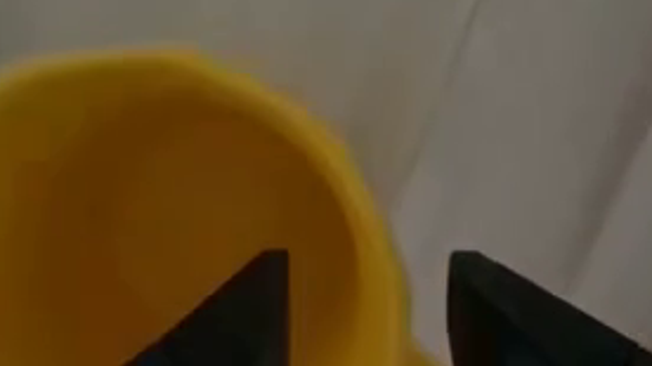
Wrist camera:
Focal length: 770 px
- between the spot at (568, 34) and the spot at (360, 57) which is further from camera
= spot at (568, 34)
- Depth ordering question: the spot at (537, 319) in front of the spot at (558, 225) relative to the camera? Write 1 for yes and 0 for no.
= 1
- Camera distance of the spot at (584, 331) in inches? Just the number.
= 3.1
- Camera distance of the spot at (544, 315) in inches? Just the number.
= 3.3
- Work out how far the spot at (594, 36) is from the camera's viewpoint. (Unit: inches) Just the number.
= 13.8
